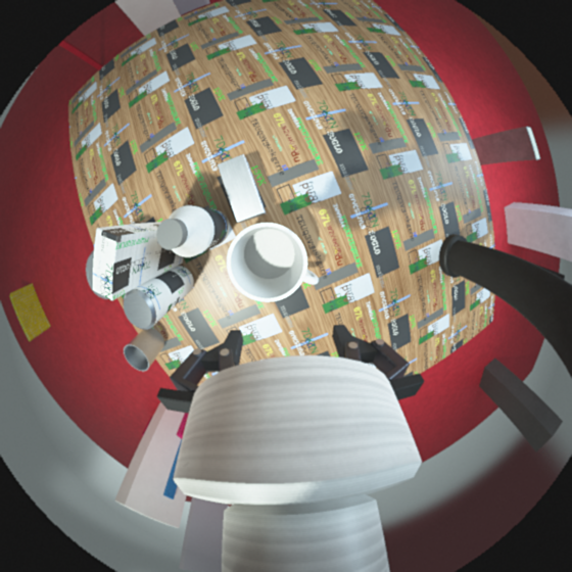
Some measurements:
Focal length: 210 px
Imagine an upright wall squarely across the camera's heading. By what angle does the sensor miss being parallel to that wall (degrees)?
72
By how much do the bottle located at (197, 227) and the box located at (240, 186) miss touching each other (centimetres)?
2
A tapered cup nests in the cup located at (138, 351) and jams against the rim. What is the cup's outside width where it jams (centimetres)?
6
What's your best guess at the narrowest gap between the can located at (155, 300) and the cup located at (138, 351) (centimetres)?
10
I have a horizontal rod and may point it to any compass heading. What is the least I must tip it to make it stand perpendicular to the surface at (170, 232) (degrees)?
90
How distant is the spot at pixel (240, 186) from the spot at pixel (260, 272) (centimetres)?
14
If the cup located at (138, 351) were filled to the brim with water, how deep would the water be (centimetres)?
7
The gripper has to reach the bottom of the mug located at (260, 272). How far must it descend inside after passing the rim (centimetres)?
7
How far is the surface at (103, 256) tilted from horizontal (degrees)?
0
